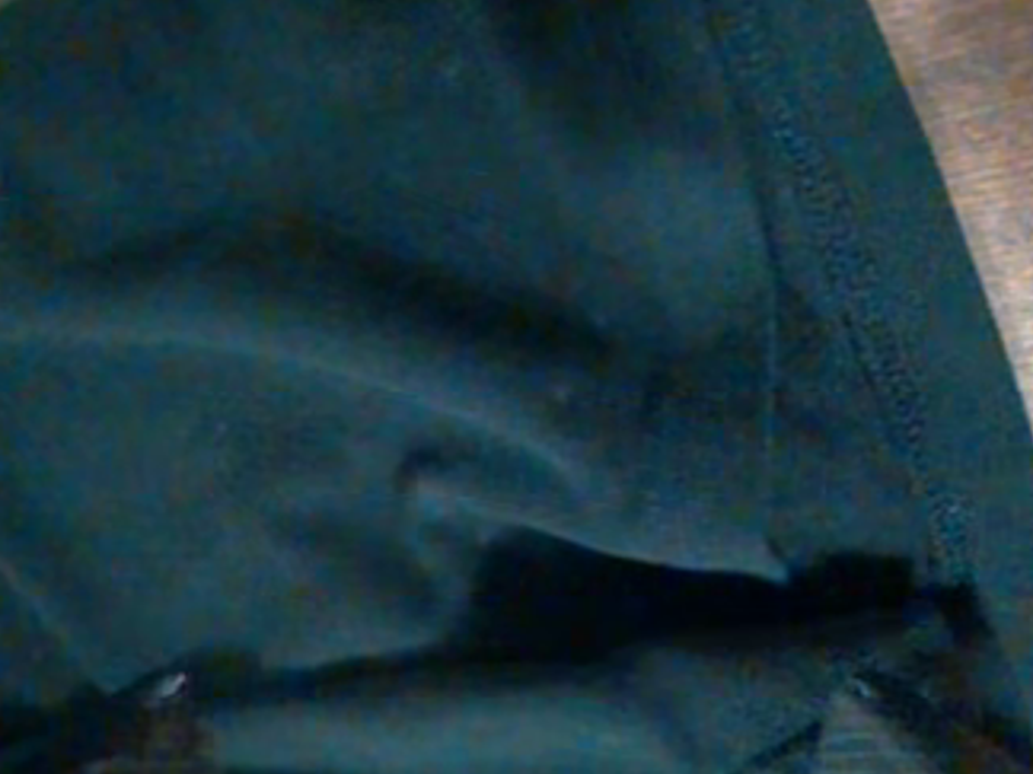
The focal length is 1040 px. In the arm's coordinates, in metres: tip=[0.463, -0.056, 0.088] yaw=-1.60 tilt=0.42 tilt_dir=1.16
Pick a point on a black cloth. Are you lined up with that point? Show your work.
Black cloth: at (361, 326)
Spot straight below the gripper: (721, 421)
Gap right in the picture ≈ -0.067 m
Gap up in the picture ≈ 0.011 m
Picture right, in the arm's axes = (cos(yaw), sin(yaw)) = (cos(-1.60), sin(-1.60)) = (-0.029, -1.000)
Picture up, in the arm's axes = (-sin(yaw), cos(yaw)) = (1.000, -0.029)
Move = gap right × picture right + gap up × picture up = -0.067 × (-0.029, -1.000) + 0.011 × (1.000, -0.029) = (0.013, 0.067) m
New position = tip + move = (0.463, -0.056) + (0.013, 0.067) = (0.476, 0.011) m
Distance to move = √(0.013² + 0.067²) = 0.068 m
Lined up (within 0.02 m)? 0.068 ≥ 0.02, so no
